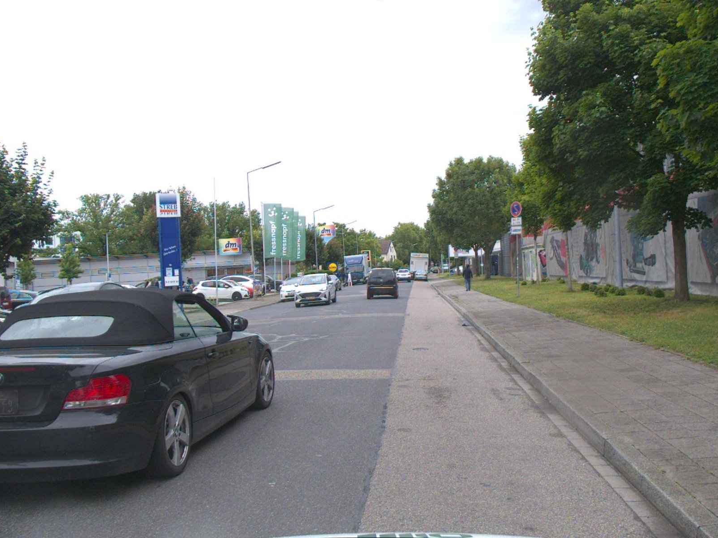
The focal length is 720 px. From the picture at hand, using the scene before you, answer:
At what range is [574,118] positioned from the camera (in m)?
17.5

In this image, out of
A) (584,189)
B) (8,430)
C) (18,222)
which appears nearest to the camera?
(8,430)

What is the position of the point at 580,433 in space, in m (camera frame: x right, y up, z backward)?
(2.09, -1.48, -6.79)

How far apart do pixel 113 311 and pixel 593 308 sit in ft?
53.9

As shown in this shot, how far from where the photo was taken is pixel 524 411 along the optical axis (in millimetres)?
7931

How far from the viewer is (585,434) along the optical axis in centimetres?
678

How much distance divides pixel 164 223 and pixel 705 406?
115ft

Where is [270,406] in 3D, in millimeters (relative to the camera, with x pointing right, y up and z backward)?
(-984, -1458, -8101)

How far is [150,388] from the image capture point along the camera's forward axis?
5.15 metres

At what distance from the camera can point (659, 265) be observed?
26.4m

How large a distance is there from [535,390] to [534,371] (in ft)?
2.38

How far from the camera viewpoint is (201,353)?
619 cm

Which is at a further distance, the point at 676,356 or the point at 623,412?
the point at 676,356

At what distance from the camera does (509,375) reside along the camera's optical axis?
10530 mm

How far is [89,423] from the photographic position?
14.6 feet

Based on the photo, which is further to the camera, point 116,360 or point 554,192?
point 554,192

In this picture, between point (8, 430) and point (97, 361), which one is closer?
point (8, 430)

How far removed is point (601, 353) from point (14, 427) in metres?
8.85

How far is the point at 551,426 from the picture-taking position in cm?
727

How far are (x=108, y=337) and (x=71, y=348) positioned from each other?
30cm

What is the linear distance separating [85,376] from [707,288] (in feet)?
71.1

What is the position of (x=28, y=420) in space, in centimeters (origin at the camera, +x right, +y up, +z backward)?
(-201, -88, -446)

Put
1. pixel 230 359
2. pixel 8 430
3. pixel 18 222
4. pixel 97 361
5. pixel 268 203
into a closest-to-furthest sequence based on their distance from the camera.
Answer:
1. pixel 8 430
2. pixel 97 361
3. pixel 230 359
4. pixel 18 222
5. pixel 268 203
